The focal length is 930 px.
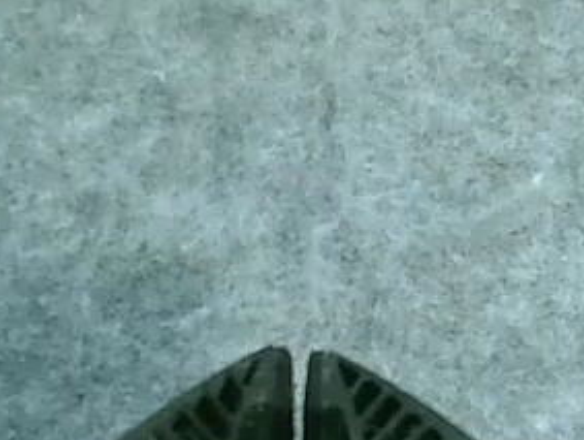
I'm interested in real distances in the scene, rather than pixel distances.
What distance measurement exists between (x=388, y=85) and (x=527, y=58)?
0.103 feet

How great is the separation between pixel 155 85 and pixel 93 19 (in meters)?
0.019

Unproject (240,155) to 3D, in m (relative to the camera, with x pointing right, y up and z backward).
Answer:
(-0.010, 0.012, -0.181)

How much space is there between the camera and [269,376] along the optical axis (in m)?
0.122

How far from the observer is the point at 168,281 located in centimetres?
17.2

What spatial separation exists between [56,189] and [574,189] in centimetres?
10.1

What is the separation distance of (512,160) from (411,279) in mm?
34

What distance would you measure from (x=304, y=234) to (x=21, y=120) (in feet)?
0.187

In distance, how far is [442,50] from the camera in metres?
0.193

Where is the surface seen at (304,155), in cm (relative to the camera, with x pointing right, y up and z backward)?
(0.2, 1.3, -18.2)

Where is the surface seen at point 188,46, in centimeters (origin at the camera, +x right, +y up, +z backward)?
(-2.1, 3.5, -18.8)

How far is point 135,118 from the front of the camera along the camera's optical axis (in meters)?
0.182

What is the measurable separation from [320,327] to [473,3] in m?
0.079

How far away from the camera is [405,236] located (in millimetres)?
179

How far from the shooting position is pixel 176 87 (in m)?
0.185

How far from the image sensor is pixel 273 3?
0.633 ft

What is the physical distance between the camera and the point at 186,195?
0.177m

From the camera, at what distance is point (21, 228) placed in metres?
0.173
